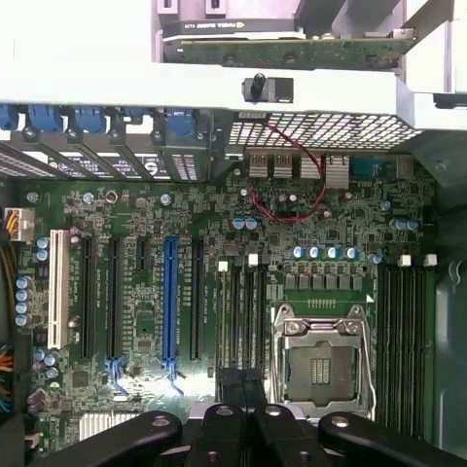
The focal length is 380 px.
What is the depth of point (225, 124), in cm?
21.5
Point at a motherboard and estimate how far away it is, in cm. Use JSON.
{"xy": [159, 286], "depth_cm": 29.6}
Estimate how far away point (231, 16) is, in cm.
29.7
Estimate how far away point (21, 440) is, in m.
0.263
